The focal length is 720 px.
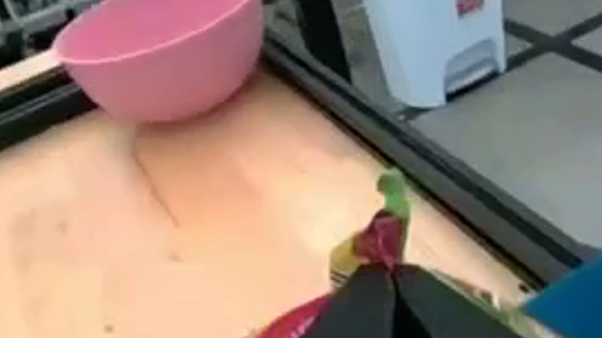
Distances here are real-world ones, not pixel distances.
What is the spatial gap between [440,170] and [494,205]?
41 millimetres

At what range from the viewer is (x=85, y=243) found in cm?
42.3

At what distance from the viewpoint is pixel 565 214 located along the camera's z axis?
155.0 centimetres

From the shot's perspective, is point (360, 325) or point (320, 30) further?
point (320, 30)

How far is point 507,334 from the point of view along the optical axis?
0.079m

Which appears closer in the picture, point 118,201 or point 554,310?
point 554,310

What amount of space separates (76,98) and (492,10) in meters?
1.599

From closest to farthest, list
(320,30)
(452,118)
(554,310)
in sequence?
(554,310) → (320,30) → (452,118)

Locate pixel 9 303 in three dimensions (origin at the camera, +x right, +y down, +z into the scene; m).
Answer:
(-0.159, 0.073, 0.396)

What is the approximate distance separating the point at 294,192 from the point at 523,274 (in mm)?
144

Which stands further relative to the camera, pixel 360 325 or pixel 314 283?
pixel 314 283

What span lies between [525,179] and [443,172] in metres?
1.408

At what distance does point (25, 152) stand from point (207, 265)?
9.65 inches

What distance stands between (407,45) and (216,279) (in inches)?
63.99

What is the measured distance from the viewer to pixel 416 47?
1907mm

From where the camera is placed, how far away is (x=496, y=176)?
1.723 m

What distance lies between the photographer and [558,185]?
1.638m

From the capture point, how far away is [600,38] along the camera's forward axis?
2103 mm

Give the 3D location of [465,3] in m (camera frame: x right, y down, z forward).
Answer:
(0.435, -0.437, 1.895)

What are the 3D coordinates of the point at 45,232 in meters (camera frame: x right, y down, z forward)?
(-0.156, 0.039, 0.445)

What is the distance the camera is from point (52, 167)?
516mm

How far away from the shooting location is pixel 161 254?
0.394m

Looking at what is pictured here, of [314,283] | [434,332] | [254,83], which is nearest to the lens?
[434,332]
